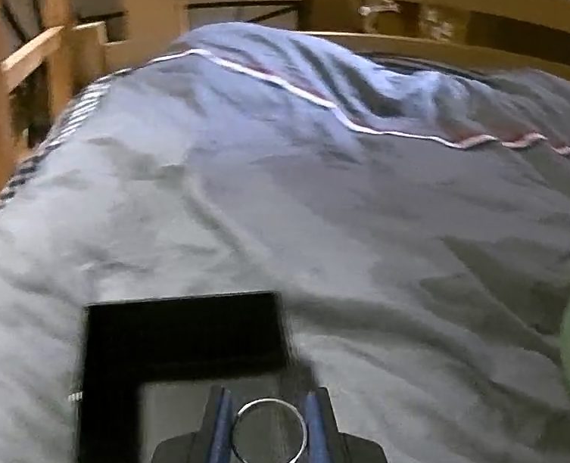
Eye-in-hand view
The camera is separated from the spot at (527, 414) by 27.7 centimeters.
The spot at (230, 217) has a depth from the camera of 35.7 centimeters.
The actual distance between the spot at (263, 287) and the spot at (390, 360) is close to 10.3 centimeters.
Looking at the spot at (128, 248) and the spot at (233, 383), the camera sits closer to the spot at (233, 383).
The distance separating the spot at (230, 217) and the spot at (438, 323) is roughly 17.4 centimeters.
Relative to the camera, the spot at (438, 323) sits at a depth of 32.1 centimeters.
